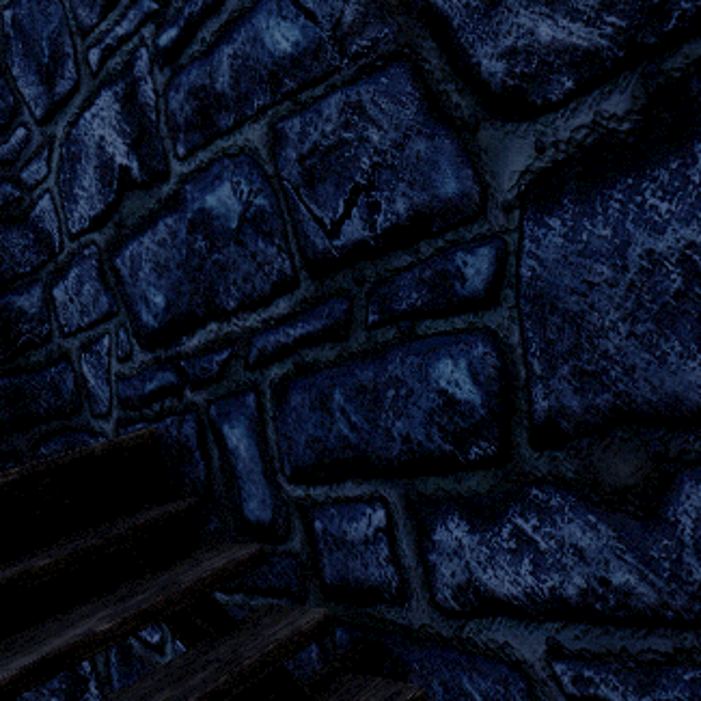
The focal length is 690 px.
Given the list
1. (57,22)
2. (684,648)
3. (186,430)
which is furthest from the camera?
(57,22)

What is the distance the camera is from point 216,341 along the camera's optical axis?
112 inches

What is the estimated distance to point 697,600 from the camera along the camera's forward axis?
163cm

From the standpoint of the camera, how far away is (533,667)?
201 cm

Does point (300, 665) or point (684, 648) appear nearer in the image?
point (684, 648)

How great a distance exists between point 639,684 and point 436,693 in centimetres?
73

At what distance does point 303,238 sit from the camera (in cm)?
236

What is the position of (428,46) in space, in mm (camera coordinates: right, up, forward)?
(220, 857, 1821)

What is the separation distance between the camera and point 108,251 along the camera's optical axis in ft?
11.1

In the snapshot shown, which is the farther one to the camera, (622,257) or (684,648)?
(684,648)

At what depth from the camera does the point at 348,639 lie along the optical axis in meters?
2.59

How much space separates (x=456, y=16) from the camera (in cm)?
173

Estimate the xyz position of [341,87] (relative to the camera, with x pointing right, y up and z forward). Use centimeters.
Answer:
(-2, 84, 209)

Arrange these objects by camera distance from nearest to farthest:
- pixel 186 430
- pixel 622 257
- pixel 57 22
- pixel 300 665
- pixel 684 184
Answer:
1. pixel 684 184
2. pixel 622 257
3. pixel 300 665
4. pixel 186 430
5. pixel 57 22

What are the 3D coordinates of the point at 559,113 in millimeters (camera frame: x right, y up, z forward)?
(515, 583, 1589)

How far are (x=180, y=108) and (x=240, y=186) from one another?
501mm

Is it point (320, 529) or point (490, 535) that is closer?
point (490, 535)

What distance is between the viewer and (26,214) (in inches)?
158

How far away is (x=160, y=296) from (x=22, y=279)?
1456 mm

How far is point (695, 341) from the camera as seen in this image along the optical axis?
4.88ft

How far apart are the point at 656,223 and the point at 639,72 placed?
13.5 inches

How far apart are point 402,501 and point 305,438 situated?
0.47m

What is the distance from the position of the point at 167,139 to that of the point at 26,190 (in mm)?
1545
